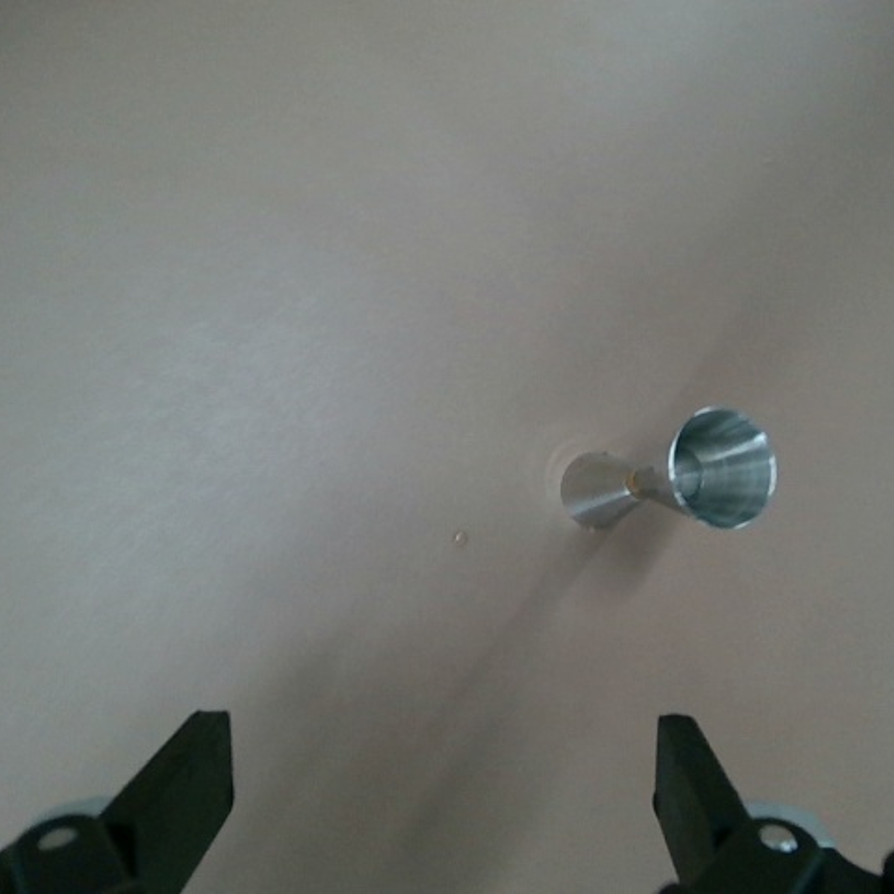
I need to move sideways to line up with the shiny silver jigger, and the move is 0.11 meters right.
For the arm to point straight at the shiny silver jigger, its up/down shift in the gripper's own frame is 0.04 meters up.
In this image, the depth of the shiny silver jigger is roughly 0.31 meters.
